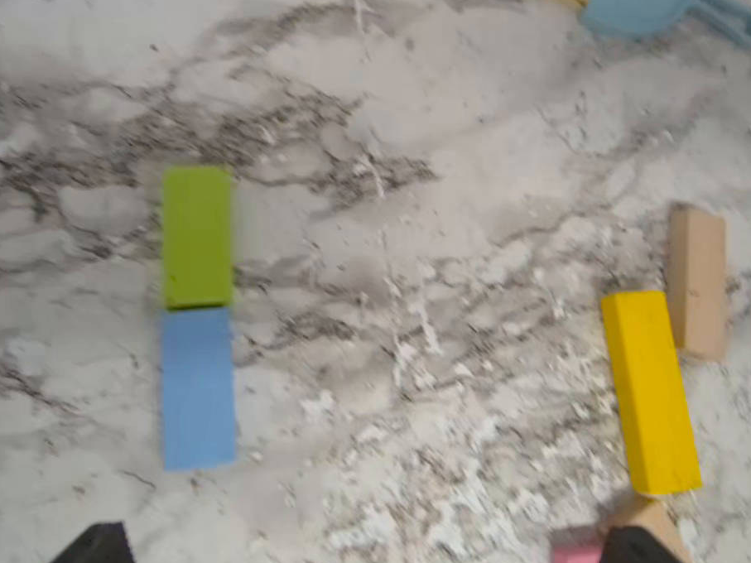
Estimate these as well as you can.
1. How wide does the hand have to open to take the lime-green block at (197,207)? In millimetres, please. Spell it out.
twenty-nine millimetres
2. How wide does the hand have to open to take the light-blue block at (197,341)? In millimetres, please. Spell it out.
twenty-nine millimetres
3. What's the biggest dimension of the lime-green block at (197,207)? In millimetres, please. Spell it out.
sixty millimetres
